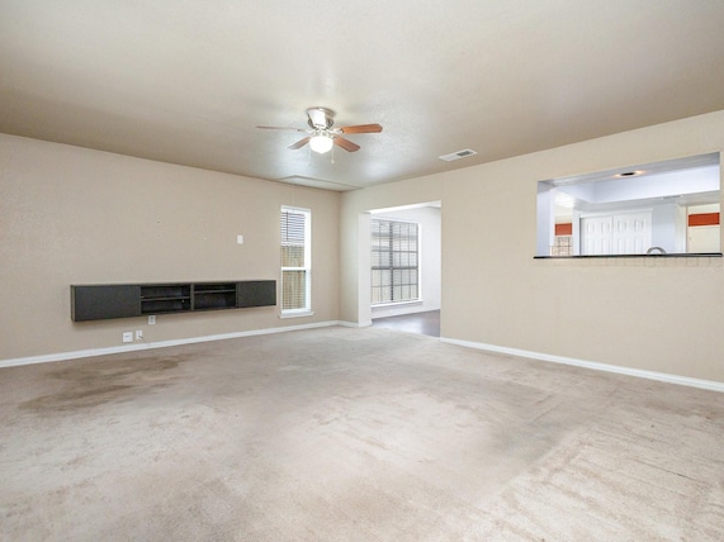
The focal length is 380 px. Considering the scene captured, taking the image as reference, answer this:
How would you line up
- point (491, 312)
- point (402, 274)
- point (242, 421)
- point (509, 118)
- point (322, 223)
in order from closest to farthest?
point (242, 421)
point (509, 118)
point (491, 312)
point (322, 223)
point (402, 274)

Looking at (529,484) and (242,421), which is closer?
(529,484)

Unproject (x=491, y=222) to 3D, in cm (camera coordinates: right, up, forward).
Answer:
(180, 68, 525)

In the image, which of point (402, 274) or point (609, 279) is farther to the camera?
point (402, 274)

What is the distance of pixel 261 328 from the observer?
636 centimetres

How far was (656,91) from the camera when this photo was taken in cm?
312

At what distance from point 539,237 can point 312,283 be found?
396 centimetres

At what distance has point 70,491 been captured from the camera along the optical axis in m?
1.91

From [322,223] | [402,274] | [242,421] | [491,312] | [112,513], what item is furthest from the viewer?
[402,274]

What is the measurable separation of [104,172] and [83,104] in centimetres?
170

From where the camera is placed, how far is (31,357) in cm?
434

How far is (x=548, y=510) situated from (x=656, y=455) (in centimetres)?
107

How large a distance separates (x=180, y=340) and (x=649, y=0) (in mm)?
5976

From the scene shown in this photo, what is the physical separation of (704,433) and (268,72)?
4018 millimetres

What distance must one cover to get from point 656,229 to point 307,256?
19.6 ft

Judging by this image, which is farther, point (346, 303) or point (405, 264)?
point (405, 264)

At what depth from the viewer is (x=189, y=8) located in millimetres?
2097

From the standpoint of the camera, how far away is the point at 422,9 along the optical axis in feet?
6.92

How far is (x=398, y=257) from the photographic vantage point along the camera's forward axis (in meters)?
8.91

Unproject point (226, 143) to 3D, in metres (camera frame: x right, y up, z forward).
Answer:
(-1.61, 1.51, 4.44)

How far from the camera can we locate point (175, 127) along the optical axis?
12.8 feet

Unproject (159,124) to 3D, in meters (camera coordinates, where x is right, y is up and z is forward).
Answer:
(-2.08, 1.50, 3.84)

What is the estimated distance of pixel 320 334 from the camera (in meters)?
6.29
